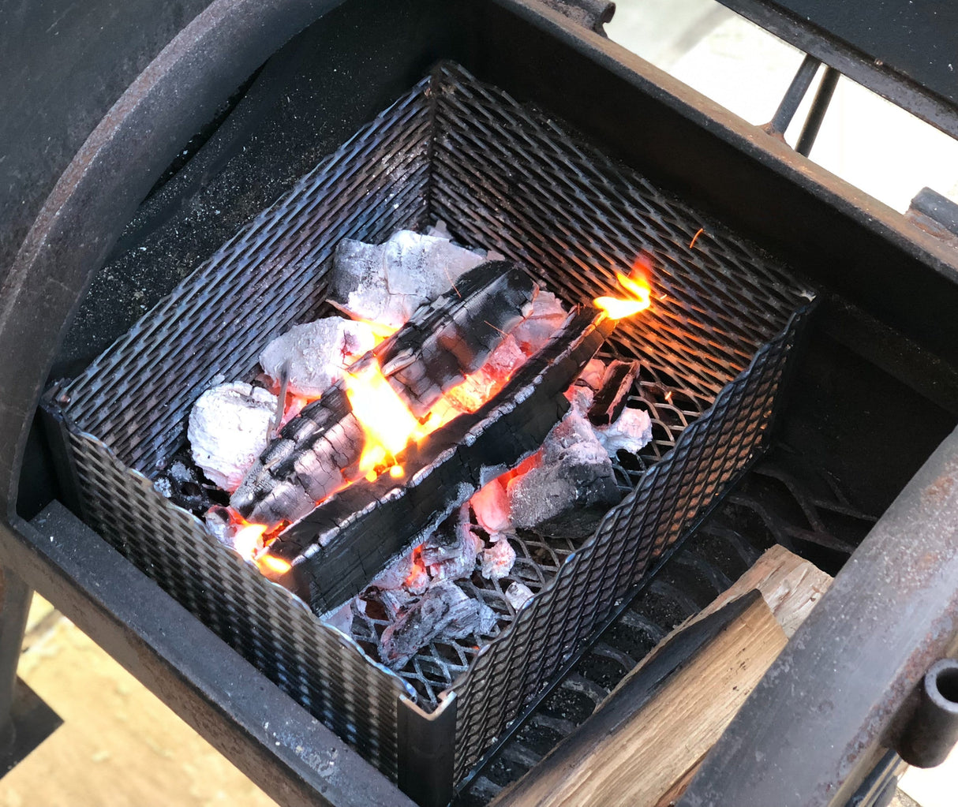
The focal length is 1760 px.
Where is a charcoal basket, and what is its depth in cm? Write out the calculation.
Location: (573, 259)
Edges: (165, 586), (716, 224)
Size in pixels = sqrt((716 - 165)^2 + (586 - 224)^2) = 659 px
True size: about 36.6 cm
Depth = focal length * true size / size in pixels = 1760 * 36.6 / 659 = 97.7 cm
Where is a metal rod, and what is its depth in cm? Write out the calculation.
Location: (817, 111)
Edges: (801, 154), (833, 68)
Size in pixels = sqrt((833 - 801)^2 + (154 - 68)^2) = 92 px
True size: about 5.6 cm
Depth = focal length * true size / size in pixels = 1760 * 5.6 / 92 = 107.1 cm
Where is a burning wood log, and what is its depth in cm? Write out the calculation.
Location: (434, 475)
Edges: (293, 590), (612, 328)
Size in pixels = sqrt((612 - 293)^2 + (590 - 328)^2) = 413 px
True size: about 22.2 cm
Depth = focal length * true size / size in pixels = 1760 * 22.2 / 413 = 94.6 cm
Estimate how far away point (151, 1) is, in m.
0.897
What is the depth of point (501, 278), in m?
1.023
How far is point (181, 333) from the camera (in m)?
0.962
